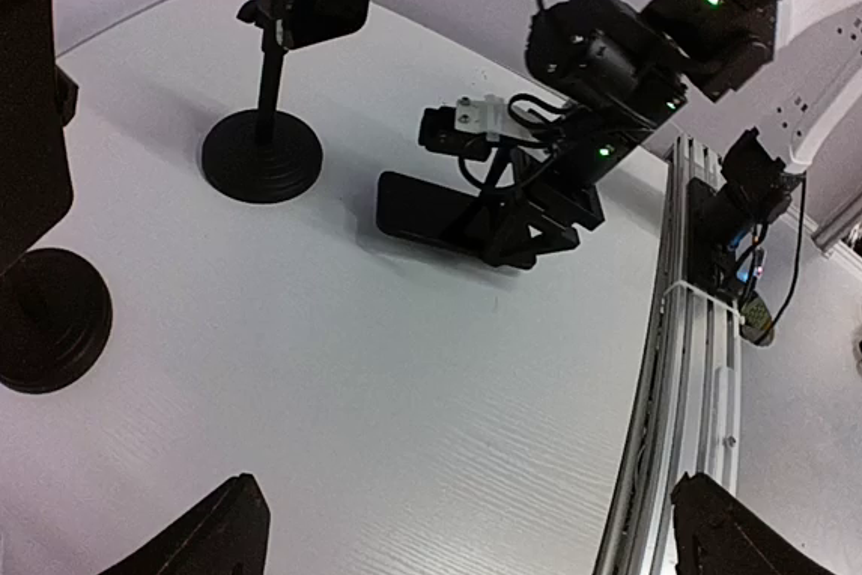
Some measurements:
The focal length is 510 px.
Among the black pedestal stand at pixel (54, 298) and the phone at pixel (35, 173), the end effector's fingertips are closer to the phone.
